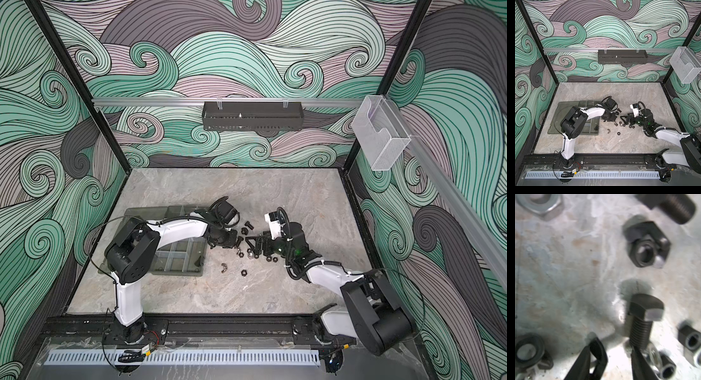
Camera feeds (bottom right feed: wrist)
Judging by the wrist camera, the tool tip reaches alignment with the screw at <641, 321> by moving up.
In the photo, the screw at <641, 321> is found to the right of the gripper.
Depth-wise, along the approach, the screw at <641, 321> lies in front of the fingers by 0.7 centimetres.
